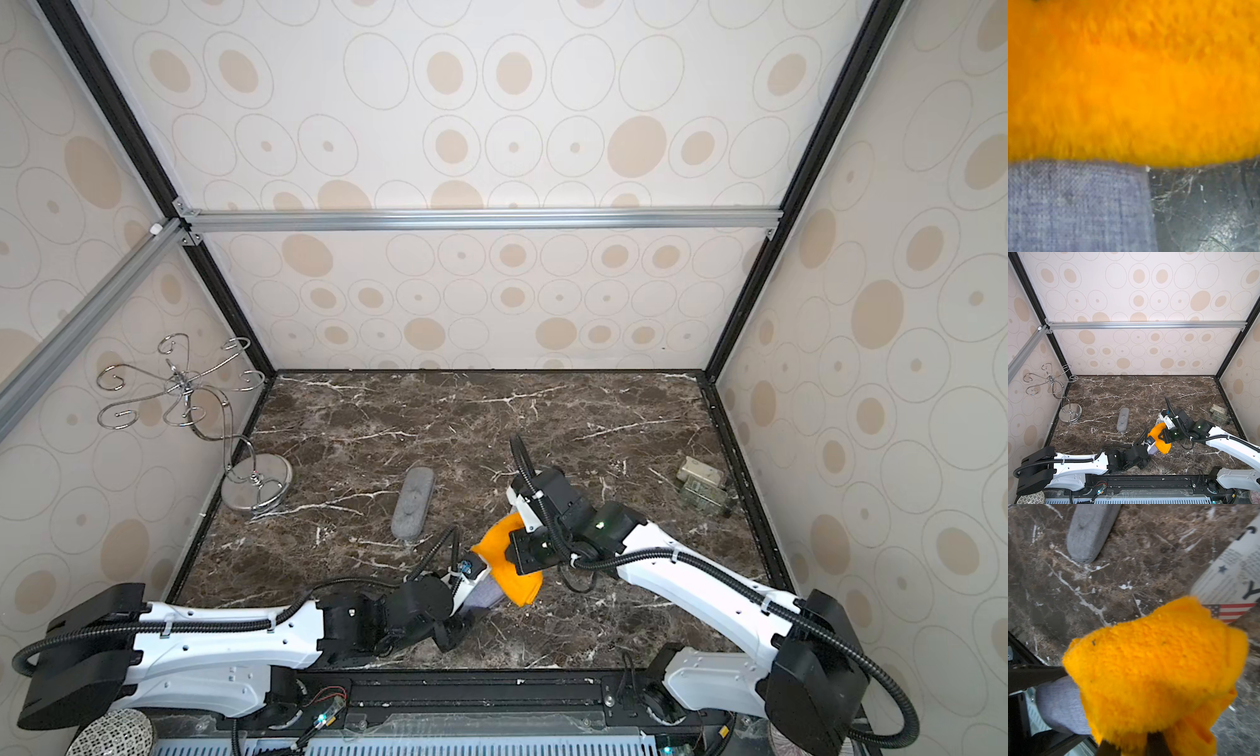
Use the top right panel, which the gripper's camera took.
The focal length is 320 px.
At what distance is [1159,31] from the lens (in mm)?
77

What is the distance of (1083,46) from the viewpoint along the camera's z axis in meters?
0.07

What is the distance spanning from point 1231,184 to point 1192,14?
15.1 centimetres

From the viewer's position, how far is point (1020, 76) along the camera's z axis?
0.222 ft

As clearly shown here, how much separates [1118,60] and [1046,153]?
2.6 cm

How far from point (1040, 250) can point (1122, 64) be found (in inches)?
1.67

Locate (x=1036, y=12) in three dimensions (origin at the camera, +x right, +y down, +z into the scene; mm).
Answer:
(-22, -25, 72)

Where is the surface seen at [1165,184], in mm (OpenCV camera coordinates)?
(16, 32, 201)

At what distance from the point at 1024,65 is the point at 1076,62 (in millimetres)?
12

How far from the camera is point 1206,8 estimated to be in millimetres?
78

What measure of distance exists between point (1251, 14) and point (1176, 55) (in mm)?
17

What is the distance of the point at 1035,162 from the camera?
0.226 feet

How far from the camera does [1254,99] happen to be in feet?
0.28

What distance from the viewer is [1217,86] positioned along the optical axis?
81 millimetres

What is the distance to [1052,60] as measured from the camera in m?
0.07

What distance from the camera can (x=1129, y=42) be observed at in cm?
7.6

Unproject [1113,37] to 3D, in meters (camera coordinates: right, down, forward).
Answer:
(-0.005, -0.019, 0.076)
